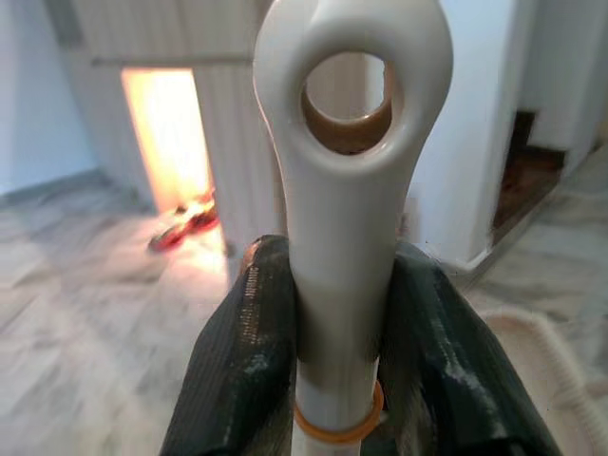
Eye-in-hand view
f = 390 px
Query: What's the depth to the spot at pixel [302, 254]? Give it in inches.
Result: about 2.8 in
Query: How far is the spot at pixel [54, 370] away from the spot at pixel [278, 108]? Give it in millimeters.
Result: about 1286 mm
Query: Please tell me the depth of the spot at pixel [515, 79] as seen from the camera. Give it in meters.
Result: about 1.021 m
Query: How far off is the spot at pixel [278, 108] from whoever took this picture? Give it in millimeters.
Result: about 63 mm
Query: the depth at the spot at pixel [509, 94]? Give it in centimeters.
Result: about 102.1 cm
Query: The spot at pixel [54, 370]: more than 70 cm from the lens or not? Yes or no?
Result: yes
